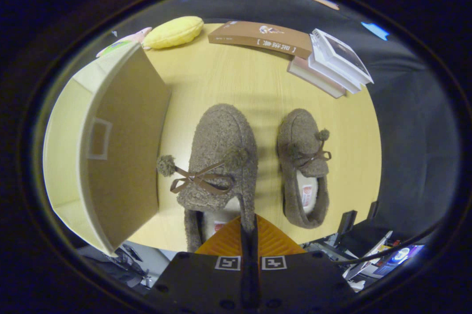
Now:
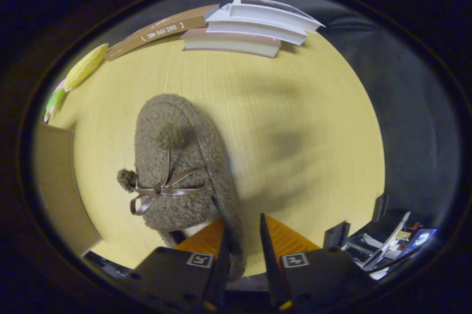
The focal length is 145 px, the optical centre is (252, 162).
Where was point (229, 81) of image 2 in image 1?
[316, 109]
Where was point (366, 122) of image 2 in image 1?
[373, 149]
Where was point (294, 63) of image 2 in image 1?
[346, 105]
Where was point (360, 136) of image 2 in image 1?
[369, 157]
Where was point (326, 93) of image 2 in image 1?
[356, 128]
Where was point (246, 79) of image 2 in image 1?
[323, 110]
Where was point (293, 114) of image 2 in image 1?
[341, 137]
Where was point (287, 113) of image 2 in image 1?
[339, 136]
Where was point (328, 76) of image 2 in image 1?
[359, 116]
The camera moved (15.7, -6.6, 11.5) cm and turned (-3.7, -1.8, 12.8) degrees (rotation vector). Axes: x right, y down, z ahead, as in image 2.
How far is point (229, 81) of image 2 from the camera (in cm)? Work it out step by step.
Same point in image 1: (316, 109)
Lens distortion: too large to triangulate
Estimated depth ≈ 17.2 cm
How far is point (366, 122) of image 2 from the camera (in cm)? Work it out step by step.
Same point in image 1: (373, 149)
Lens distortion: too large to triangulate
Estimated depth ≈ 23.4 cm
